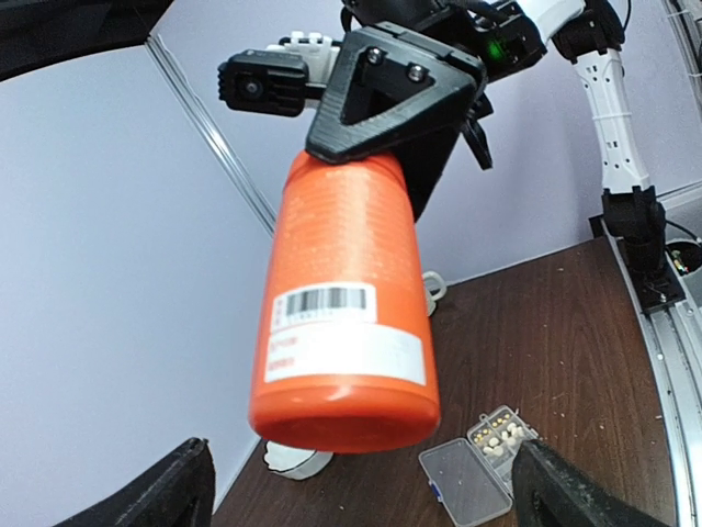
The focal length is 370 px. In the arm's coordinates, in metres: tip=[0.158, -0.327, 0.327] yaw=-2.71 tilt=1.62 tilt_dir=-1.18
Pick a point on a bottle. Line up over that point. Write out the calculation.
Bottle: pixel (344, 383)
Where the gripper would land: (364, 465)
Error right in the image ≈ 0.014 m (as if seen from straight overhead; perspective puts the point's pixel left of the landing spot)
Error up in the image ≈ -0.004 m
Image right, in the arm's axes = (cos(yaw), sin(yaw)) = (cos(-2.71), sin(-2.71)) = (-0.908, -0.418)
Image up, in the arm's axes = (-sin(yaw), cos(yaw)) = (0.418, -0.908)
Move = error right * image right + error up * image up = 0.014 * (-0.908, -0.418) + (-0.004) * (0.418, -0.908) = (-0.014, -0.002) m
Goal = tip + move = (0.158, -0.327) + (-0.014, -0.002) = (0.144, -0.329) m
Length of the move = sqrt((-0.014)^2 + (-0.002)^2) = 0.014 m
Already lined up (within 0.02 m)? 0.014 < 0.02, so yes
